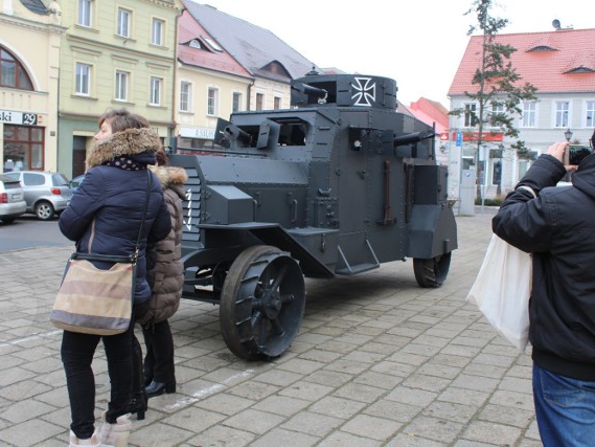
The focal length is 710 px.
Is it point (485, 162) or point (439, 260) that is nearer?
point (439, 260)

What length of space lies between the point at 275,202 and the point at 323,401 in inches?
101

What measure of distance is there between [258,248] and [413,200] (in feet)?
13.5

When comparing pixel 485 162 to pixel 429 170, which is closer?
pixel 429 170

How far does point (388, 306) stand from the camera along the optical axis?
330 inches

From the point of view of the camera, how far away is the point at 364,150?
8.17m

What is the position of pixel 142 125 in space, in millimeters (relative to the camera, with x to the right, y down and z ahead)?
(-851, -540, 3883)

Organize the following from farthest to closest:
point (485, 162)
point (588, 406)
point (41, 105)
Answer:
point (485, 162), point (41, 105), point (588, 406)

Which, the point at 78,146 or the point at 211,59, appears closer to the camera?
the point at 78,146

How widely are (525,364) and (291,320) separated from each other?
201 centimetres

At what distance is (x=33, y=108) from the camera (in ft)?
88.0

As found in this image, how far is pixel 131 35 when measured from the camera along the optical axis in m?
30.7

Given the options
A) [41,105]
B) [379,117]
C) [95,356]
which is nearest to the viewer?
[95,356]

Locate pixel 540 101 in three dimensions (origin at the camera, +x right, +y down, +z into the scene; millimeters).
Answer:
(15647, -7891, 45551)

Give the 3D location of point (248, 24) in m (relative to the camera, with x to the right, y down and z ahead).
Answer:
(-3.10, -12.55, 44.63)

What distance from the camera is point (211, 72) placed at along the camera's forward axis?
34.9m

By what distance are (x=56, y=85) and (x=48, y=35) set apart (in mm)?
1895

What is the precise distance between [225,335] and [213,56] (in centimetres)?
3217

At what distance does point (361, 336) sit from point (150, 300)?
120 inches

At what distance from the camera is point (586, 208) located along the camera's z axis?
2.40 m

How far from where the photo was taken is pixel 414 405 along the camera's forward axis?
482 cm

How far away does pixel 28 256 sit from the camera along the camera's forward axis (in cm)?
1178

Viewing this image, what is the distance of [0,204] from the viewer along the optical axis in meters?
17.8
